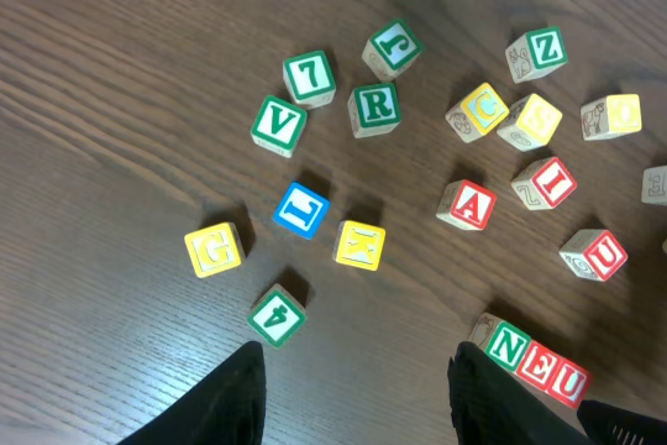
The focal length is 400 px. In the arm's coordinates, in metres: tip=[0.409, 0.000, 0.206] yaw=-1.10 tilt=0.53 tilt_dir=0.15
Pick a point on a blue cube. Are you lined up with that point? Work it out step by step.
Blue cube: at (304, 208)
Where the gripper would land: (301, 278)
Gap right in the image ≈ -0.001 m
Gap up in the image ≈ 0.051 m
Image right, in the arm's axes = (cos(yaw), sin(yaw)) = (cos(-1.10), sin(-1.10)) = (0.454, -0.891)
Image up, in the arm's axes = (-sin(yaw), cos(yaw)) = (0.891, 0.454)
Move = gap right * image right + gap up * image up = -0.001 * (0.454, -0.891) + 0.051 * (0.891, 0.454) = (0.045, 0.024) m
Goal = tip + move = (0.409, 0.000) + (0.045, 0.024) = (0.454, 0.024) m
Length of the move = sqrt(0.045^2 + 0.024^2) = 0.051 m
Lined up (within 0.02 m)? 0.051 >= 0.02, so no
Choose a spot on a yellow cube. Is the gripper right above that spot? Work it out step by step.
Yellow cube: at (216, 251)
Where the gripper would land: (301, 278)
Gap right in the image ≈ -0.058 m
Gap up in the image ≈ 0.021 m
Image right, in the arm's axes = (cos(yaw), sin(yaw)) = (cos(-1.10), sin(-1.10)) = (0.454, -0.891)
Image up, in the arm's axes = (-sin(yaw), cos(yaw)) = (0.891, 0.454)
Move = gap right * image right + gap up * image up = -0.058 * (0.454, -0.891) + 0.021 * (0.891, 0.454) = (-0.008, 0.061) m
Goal = tip + move = (0.409, 0.000) + (-0.008, 0.061) = (0.401, 0.061) m
Length of the move = sqrt((-0.008)^2 + 0.061^2) = 0.062 m
Lined up (within 0.02 m)? 0.062 >= 0.02, so no
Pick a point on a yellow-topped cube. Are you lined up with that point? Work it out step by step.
Yellow-topped cube: at (526, 130)
Where the gripper would land: (301, 278)
Gap right in the image ≈ 0.164 m
Gap up in the image ≈ 0.114 m
Image right, in the arm's axes = (cos(yaw), sin(yaw)) = (cos(-1.10), sin(-1.10)) = (0.454, -0.891)
Image up, in the arm's axes = (-sin(yaw), cos(yaw)) = (0.891, 0.454)
Move = gap right * image right + gap up * image up = 0.164 * (0.454, -0.891) + 0.114 * (0.891, 0.454) = (0.176, -0.094) m
Goal = tip + move = (0.409, 0.000) + (0.176, -0.094) = (0.585, -0.094) m
Length of the move = sqrt(0.176^2 + (-0.094)^2) = 0.200 m
Lined up (within 0.02 m)? 0.200 >= 0.02, so no
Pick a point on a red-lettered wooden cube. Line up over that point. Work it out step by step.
Red-lettered wooden cube: at (466, 205)
Where the gripper would land: (301, 278)
Gap right in the image ≈ 0.116 m
Gap up in the image ≈ 0.056 m
Image right, in the arm's axes = (cos(yaw), sin(yaw)) = (cos(-1.10), sin(-1.10)) = (0.454, -0.891)
Image up, in the arm's axes = (-sin(yaw), cos(yaw)) = (0.891, 0.454)
Move = gap right * image right + gap up * image up = 0.116 * (0.454, -0.891) + 0.056 * (0.891, 0.454) = (0.103, -0.078) m
Goal = tip + move = (0.409, 0.000) + (0.103, -0.078) = (0.512, -0.078) m
Length of the move = sqrt(0.103^2 + (-0.078)^2) = 0.129 m
Lined up before the move (within 0.02 m)? 0.129 >= 0.02, so no
